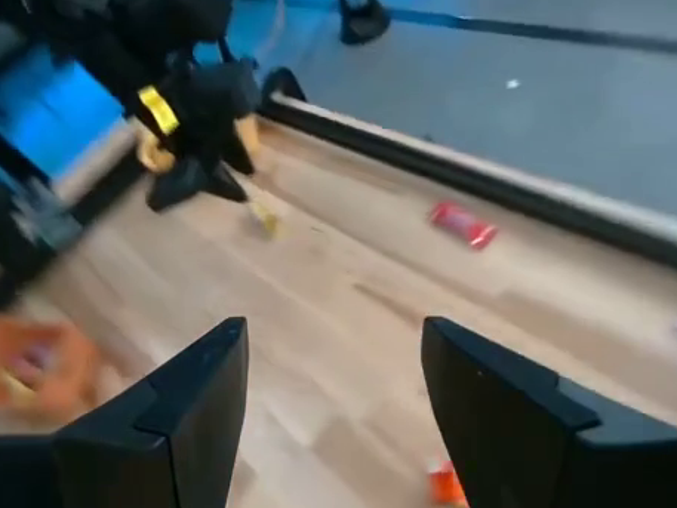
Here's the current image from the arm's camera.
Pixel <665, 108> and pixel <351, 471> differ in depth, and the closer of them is pixel <351, 471>.
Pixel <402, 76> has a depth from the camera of 202.2 cm.
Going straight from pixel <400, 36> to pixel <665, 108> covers 111.6 cm.
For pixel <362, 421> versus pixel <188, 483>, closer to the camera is pixel <188, 483>.
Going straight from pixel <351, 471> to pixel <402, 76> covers 189.9 cm.
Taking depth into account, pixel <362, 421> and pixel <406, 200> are 22.7 cm apart.
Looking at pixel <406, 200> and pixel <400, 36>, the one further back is pixel <400, 36>.
